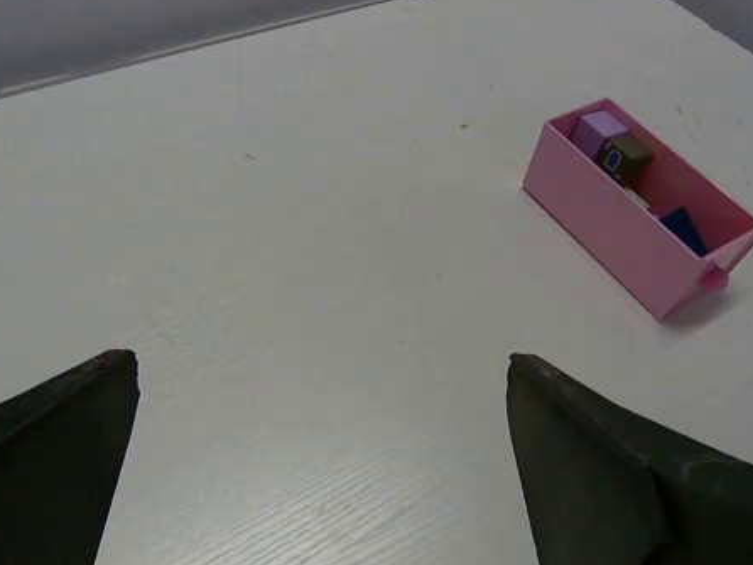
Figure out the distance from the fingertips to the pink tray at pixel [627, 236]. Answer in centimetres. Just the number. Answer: 41.8
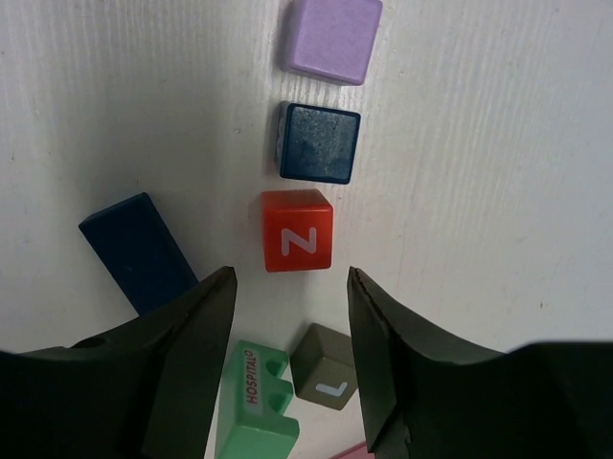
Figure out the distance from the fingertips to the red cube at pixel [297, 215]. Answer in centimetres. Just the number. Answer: 2.6
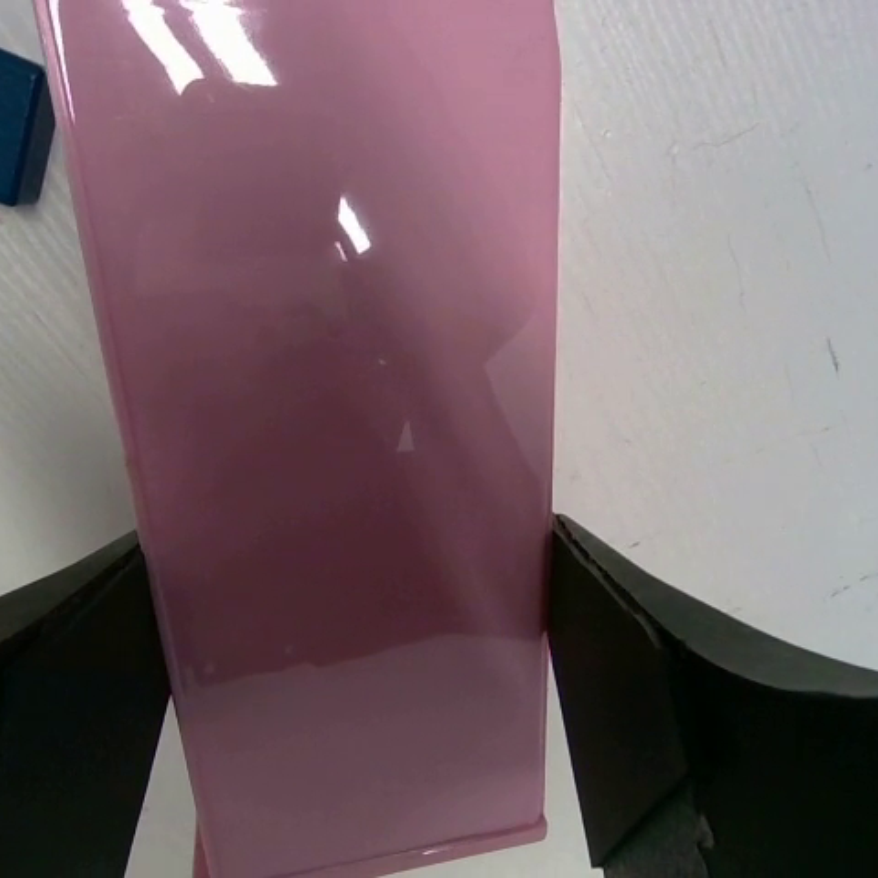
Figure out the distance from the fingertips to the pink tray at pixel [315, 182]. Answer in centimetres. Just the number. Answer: 7.2
